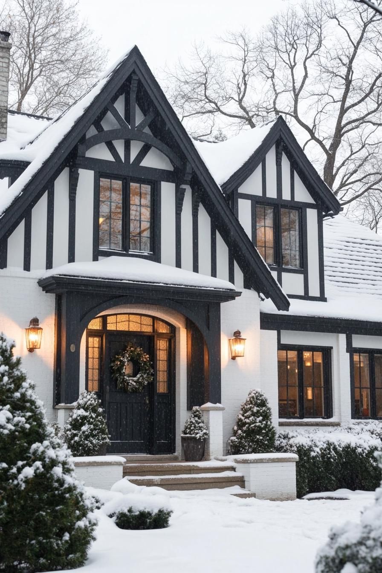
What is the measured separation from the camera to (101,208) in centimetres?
1404

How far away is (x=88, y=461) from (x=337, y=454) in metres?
5.11

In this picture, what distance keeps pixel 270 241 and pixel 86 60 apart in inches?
574

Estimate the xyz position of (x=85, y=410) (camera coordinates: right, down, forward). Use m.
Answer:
(-1.70, 1.99, 11.98)

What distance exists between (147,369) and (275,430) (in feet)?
8.67

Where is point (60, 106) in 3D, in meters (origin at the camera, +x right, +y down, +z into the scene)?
(-4.66, -6.44, 26.70)

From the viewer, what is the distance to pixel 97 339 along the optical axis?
1404cm

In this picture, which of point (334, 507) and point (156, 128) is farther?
point (156, 128)

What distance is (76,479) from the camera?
662 centimetres

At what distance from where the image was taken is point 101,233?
45.8 ft

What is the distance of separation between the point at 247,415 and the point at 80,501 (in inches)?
299

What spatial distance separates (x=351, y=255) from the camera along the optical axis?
19.2 m

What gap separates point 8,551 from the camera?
600 centimetres

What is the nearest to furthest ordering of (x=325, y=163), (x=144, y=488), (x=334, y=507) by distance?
(x=144, y=488) < (x=334, y=507) < (x=325, y=163)

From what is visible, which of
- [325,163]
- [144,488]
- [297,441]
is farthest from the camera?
[325,163]

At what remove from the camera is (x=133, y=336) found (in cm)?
1434

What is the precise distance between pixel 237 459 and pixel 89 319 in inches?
138

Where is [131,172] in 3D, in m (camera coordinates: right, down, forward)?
(-1.13, -2.18, 14.26)

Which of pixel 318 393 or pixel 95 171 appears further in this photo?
pixel 318 393

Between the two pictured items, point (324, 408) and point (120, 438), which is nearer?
point (120, 438)

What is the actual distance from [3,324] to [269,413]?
16.9 ft

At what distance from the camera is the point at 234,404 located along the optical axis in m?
14.6

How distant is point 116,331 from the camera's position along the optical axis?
46.5 feet
